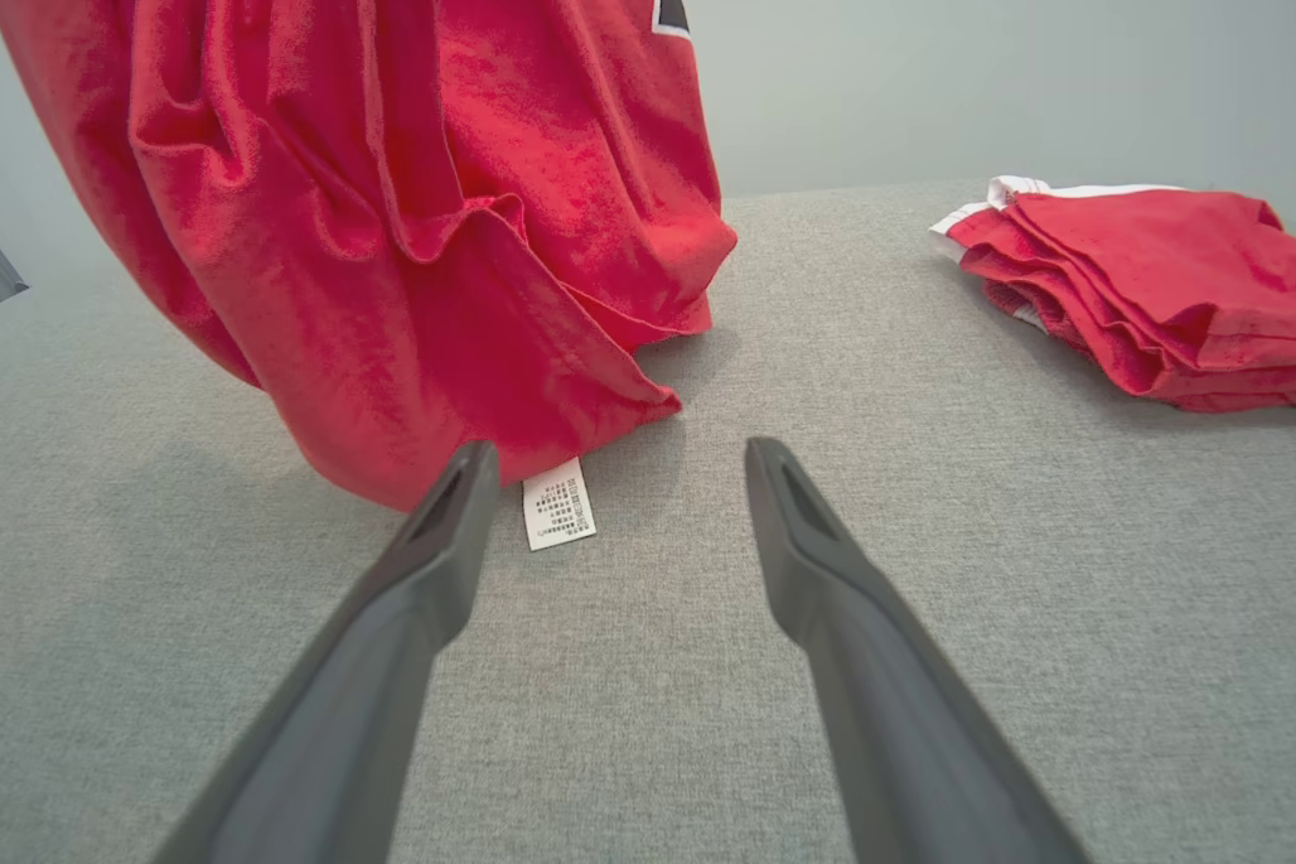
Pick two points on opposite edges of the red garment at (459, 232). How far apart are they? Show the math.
Real size ≈ 21.9 cm
Edge pixels: (101, 232), (730, 232)
Size in the image = 730 - 101 = 629 px
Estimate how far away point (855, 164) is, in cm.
74.2
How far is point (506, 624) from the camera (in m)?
0.219
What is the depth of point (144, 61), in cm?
13.0
